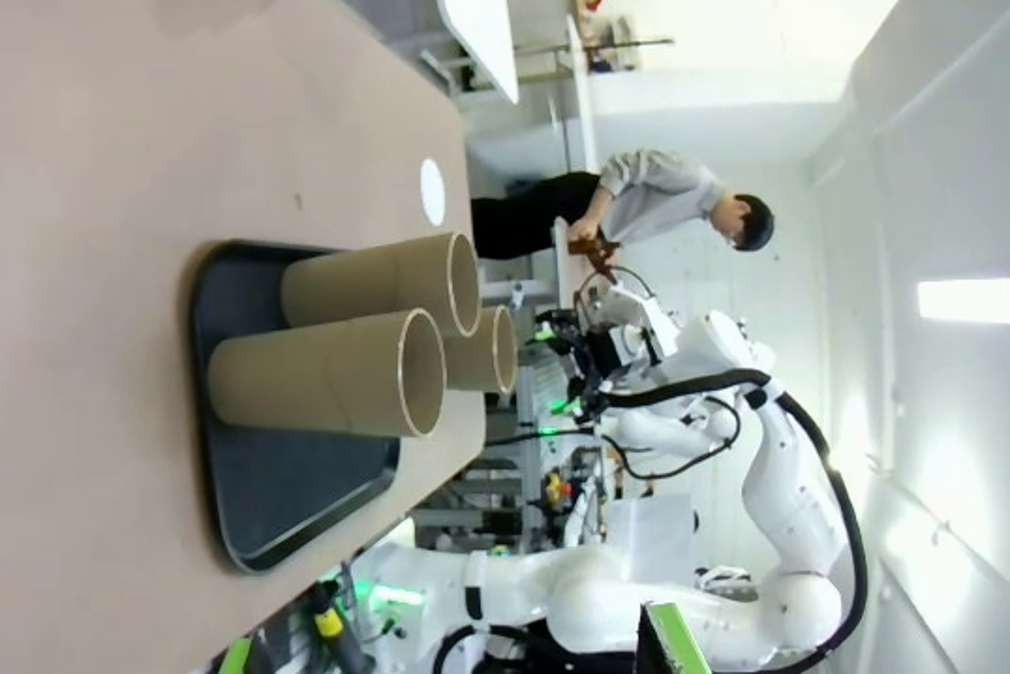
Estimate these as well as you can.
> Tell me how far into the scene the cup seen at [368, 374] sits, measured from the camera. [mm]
420 mm
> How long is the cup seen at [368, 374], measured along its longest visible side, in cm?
17.3 cm
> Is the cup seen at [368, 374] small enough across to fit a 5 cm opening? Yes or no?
no
